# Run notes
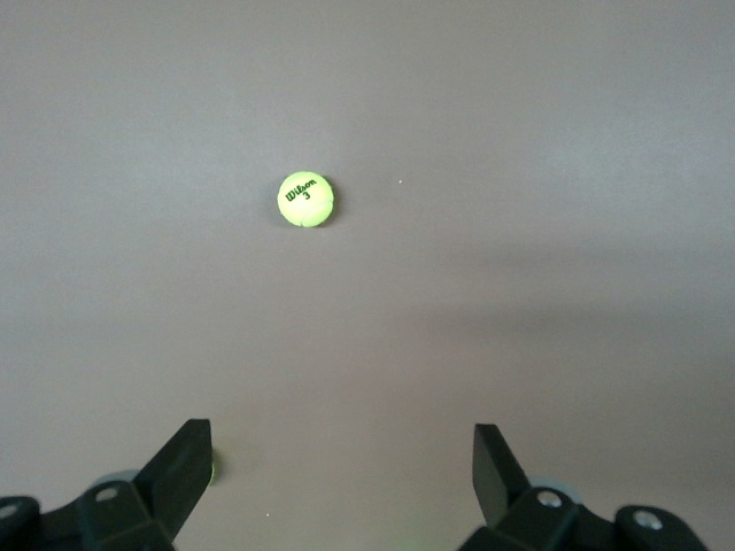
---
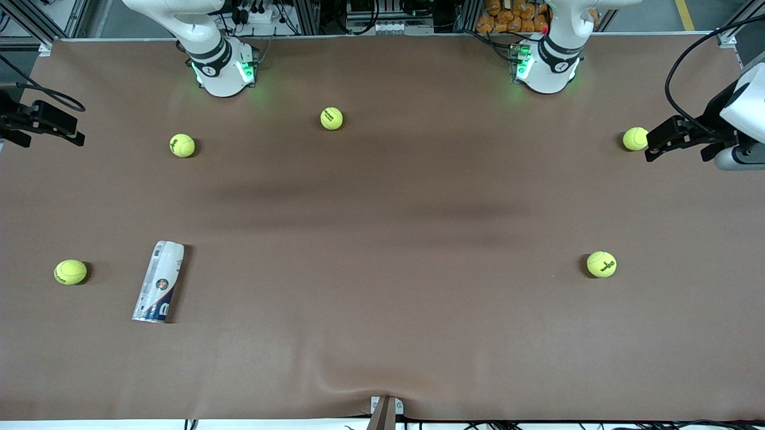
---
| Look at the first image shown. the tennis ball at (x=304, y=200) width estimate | 7.2 centimetres |
